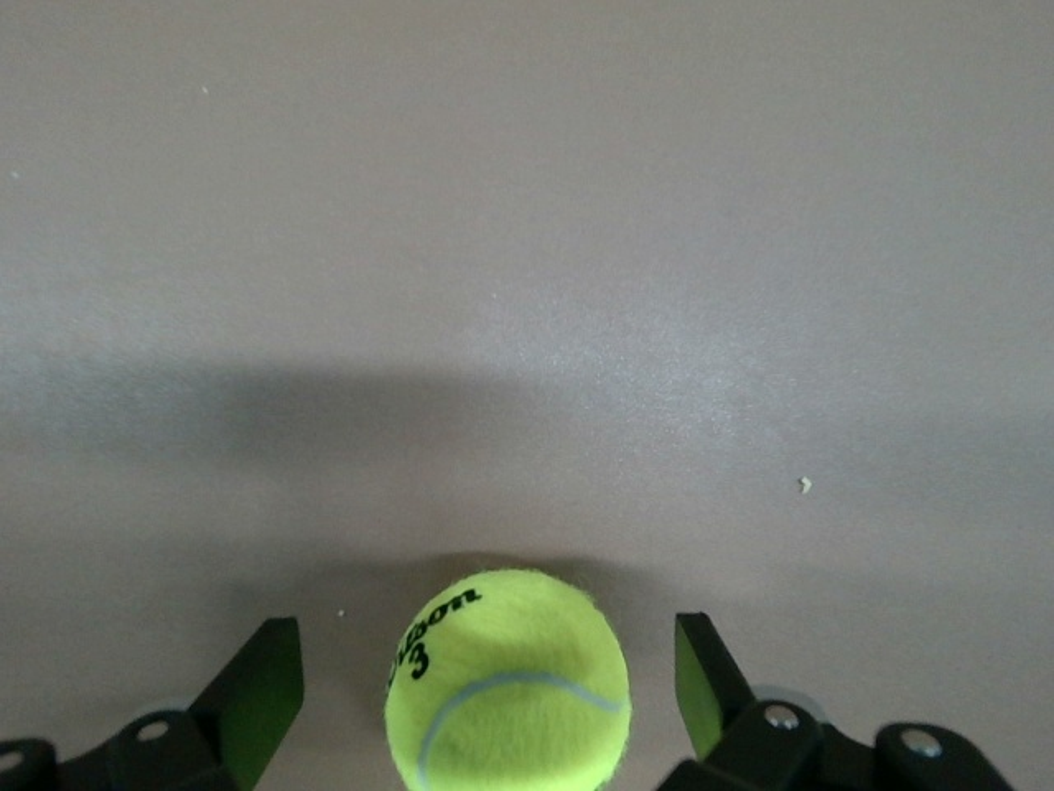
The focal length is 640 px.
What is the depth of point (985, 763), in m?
0.092
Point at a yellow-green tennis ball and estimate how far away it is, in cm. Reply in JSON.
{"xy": [511, 679], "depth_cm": 15.4}
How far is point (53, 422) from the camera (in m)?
0.201
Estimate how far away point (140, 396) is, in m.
0.202
